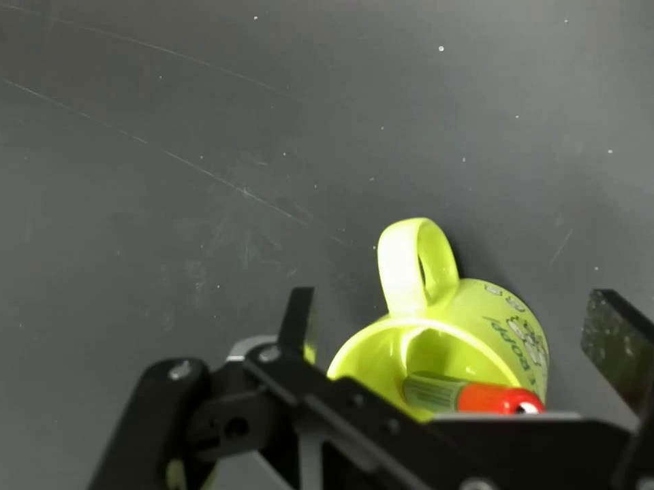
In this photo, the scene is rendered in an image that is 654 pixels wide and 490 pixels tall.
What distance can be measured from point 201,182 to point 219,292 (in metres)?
0.077

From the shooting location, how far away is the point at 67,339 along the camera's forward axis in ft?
1.413

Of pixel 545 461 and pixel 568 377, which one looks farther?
pixel 568 377

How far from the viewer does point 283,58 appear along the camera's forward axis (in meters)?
0.307

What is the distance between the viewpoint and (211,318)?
0.357 meters

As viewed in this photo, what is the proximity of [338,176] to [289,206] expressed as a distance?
3.9 centimetres

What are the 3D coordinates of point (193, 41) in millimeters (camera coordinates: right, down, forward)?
(-87, -134, 336)

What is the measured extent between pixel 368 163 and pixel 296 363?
0.194 metres

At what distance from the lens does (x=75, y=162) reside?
15.76 inches

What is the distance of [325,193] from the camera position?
0.304 m

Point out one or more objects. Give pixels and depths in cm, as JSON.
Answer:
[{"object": "mug", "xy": [479, 307], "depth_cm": 21.8}]

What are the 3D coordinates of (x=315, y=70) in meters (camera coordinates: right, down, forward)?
(-0.006, -0.104, 0.298)

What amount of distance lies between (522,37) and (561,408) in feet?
0.631

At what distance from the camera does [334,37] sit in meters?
0.290

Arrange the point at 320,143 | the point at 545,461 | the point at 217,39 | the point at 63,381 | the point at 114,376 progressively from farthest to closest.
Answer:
the point at 63,381 → the point at 114,376 → the point at 217,39 → the point at 320,143 → the point at 545,461

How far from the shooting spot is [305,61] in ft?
0.986

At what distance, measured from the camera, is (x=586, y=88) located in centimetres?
23.4

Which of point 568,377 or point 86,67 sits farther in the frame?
point 86,67
